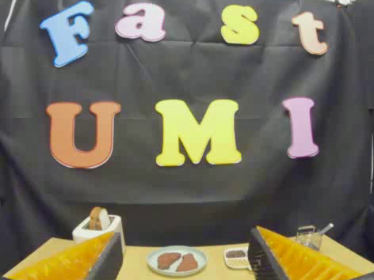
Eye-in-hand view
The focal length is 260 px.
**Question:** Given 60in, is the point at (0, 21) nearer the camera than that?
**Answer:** yes

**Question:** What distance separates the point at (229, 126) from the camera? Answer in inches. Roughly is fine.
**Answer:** about 42in

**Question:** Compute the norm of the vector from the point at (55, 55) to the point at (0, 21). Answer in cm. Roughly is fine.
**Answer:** about 38cm

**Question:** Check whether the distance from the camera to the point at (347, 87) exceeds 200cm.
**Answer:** no

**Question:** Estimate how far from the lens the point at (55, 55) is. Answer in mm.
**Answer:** about 1018mm

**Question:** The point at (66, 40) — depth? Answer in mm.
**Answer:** about 1027mm

